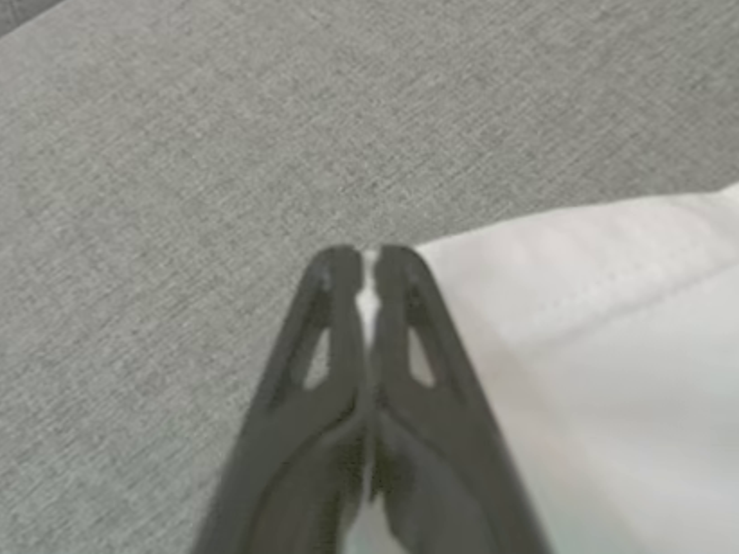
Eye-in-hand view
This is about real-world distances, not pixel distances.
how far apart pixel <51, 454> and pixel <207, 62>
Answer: 10.0 cm
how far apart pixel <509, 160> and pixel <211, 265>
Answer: 6.7 cm
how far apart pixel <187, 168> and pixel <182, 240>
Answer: 1.9 cm
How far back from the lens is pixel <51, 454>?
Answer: 17.0 cm
